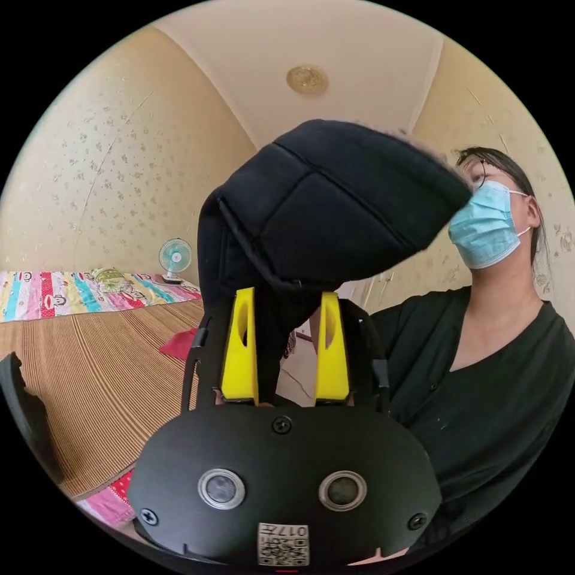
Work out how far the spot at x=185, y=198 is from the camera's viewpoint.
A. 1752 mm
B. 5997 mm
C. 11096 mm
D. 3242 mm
A
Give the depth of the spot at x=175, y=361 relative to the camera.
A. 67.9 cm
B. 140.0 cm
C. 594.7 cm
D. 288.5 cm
A
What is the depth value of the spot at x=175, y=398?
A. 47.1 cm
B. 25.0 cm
A
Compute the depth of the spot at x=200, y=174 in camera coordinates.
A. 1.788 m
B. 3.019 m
A
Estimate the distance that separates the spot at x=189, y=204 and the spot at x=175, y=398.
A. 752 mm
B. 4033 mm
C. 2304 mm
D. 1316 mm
C
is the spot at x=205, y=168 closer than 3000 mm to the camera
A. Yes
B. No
A
